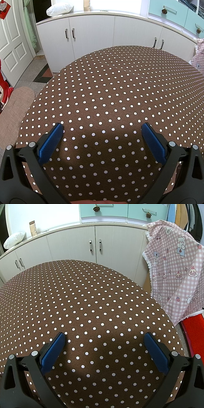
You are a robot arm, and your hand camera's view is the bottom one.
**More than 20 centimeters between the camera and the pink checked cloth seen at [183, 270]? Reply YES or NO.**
YES.

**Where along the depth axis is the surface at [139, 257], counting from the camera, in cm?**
Around 71.1 centimeters.

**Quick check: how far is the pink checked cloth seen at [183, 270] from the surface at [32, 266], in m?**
Around 1.163 meters.

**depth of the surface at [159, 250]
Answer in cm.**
Around 54.5 centimeters.

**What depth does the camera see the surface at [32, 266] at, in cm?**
Around 68.2 centimeters.

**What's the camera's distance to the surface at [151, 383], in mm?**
Around 72 millimeters.

